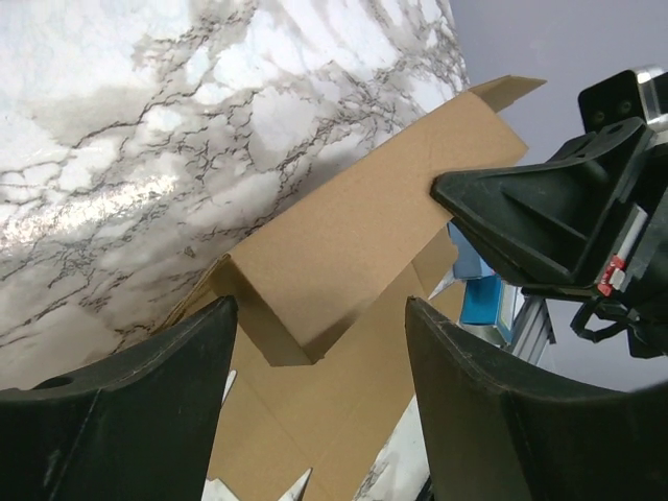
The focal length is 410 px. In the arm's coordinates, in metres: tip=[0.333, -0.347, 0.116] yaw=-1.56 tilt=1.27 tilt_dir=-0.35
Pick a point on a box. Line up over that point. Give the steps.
Box: pixel (324, 279)
Going straight down, the gripper lands at: (317, 307)
Gap right in the picture ≈ 0.003 m
Gap up in the picture ≈ 0.011 m
Picture right, in the arm's axes = (cos(yaw), sin(yaw)) = (cos(-1.56), sin(-1.56)) = (0.011, -1.000)
Picture up, in the arm's axes = (-sin(yaw), cos(yaw)) = (1.000, 0.011)
Move = gap right · picture right + gap up · picture up = 0.003 · (0.011, -1.000) + 0.011 · (1.000, 0.011) = (0.011, -0.003) m
New position = tip + move = (0.333, -0.347) + (0.011, -0.003) = (0.344, -0.350) m
Distance to move = √(0.011² + (-0.003)²) = 0.011 m
Lined up already (within 0.02 m)? 0.011 < 0.02, so yes
